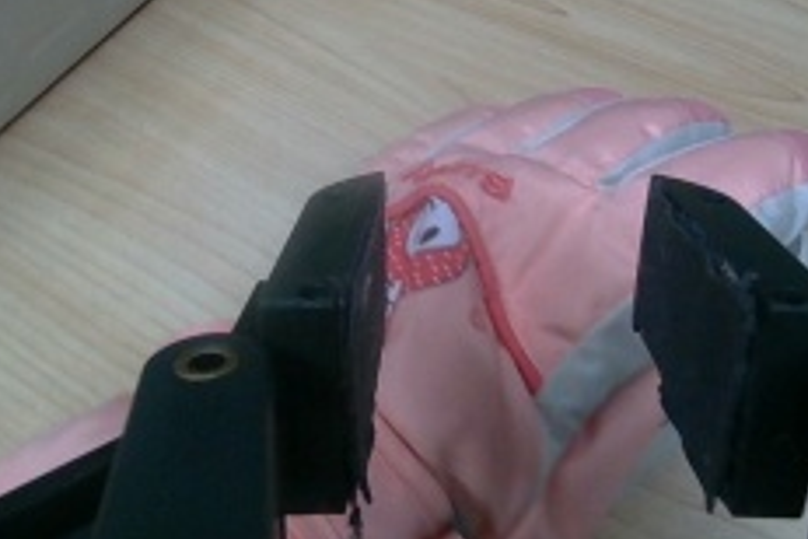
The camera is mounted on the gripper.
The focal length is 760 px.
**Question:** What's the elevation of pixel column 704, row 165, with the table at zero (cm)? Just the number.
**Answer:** 8.4

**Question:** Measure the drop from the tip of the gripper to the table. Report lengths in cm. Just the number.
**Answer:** 12.2

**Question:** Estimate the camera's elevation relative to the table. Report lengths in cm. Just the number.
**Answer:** 21.9

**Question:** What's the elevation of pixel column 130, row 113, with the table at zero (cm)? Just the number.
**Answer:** 0.0

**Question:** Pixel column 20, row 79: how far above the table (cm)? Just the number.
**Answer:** 1.7

